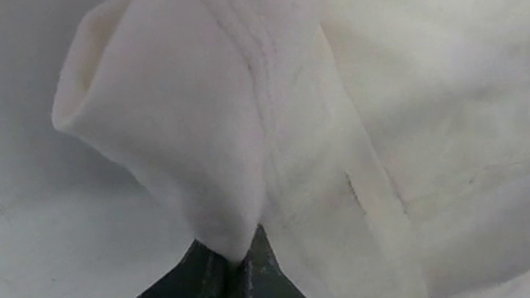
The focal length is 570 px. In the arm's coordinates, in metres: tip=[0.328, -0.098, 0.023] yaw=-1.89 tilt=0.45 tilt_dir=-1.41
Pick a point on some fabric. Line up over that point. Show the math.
Fabric: pixel (431, 66)
Spot straight below the gripper: (220, 197)
Gap right in the image ~ 0.062 m
Gap up in the image ~ 0.029 m
Image right, in the arm's axes = (cos(yaw), sin(yaw)) = (cos(-1.89), sin(-1.89)) = (-0.314, -0.949)
Image up, in the arm's axes = (-sin(yaw), cos(yaw)) = (0.949, -0.314)
Move = gap right * image right + gap up * image up = 0.062 * (-0.314, -0.949) + 0.029 * (0.949, -0.314) = (0.008, -0.068) m
Goal = tip + move = (0.328, -0.098) + (0.008, -0.068) = (0.336, -0.166) m
Distance to move = sqrt(0.008**2 + (-0.068)**2) = 0.068 m
Lined up before the move (within 0.02 m)? 0.068 >= 0.02, so no
